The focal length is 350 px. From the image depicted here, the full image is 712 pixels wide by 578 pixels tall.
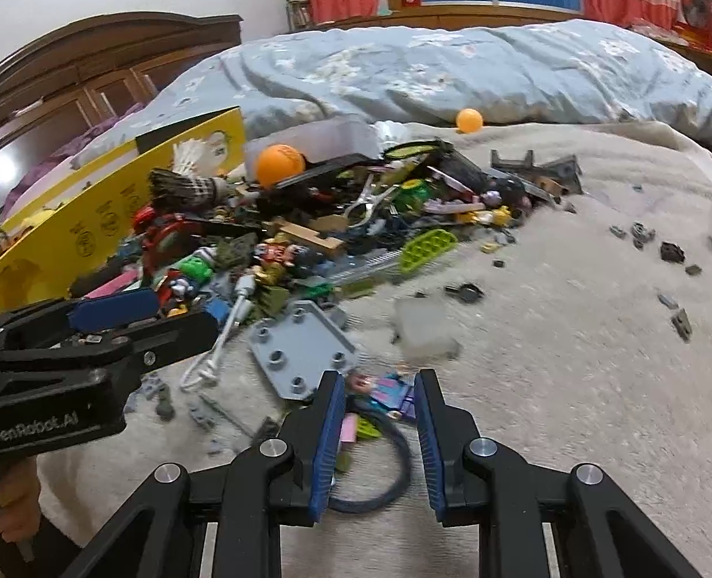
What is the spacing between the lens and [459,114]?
0.45 meters

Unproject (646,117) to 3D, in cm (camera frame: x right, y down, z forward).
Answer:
(47.7, -29.0, 38.4)

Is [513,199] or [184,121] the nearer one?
[513,199]

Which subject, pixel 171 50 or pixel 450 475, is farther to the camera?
pixel 171 50

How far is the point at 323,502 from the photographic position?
0.07 meters

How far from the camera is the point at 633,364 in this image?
0.446ft

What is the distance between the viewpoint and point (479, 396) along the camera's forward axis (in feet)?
0.49

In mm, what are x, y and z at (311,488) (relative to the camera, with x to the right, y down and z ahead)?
(-11, 44, 70)

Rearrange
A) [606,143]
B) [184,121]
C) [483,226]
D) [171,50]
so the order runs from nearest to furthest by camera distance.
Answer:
1. [483,226]
2. [606,143]
3. [184,121]
4. [171,50]

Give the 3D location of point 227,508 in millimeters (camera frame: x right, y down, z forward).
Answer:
(-27, 44, 58)

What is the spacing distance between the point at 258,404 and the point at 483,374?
4.44 inches

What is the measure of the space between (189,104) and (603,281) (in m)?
0.97

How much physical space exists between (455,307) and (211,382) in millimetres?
146

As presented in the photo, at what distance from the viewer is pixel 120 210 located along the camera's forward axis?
33.5 cm

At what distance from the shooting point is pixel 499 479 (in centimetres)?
6.3

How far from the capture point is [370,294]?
0.714ft

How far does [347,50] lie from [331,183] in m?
0.56

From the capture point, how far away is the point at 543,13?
1.56m

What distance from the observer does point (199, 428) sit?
0.16m

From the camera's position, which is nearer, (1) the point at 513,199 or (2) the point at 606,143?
(1) the point at 513,199

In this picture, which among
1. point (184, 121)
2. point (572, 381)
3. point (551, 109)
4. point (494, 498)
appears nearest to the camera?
point (494, 498)

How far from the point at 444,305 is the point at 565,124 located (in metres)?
0.47

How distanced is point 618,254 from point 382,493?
22.4cm
